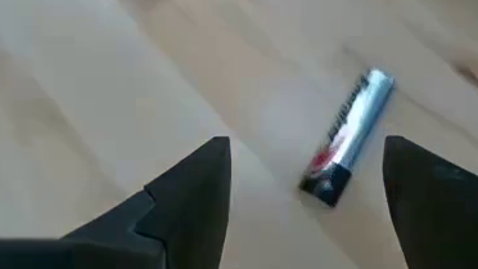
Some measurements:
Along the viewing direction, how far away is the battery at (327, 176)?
14 cm

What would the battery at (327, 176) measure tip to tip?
5 cm

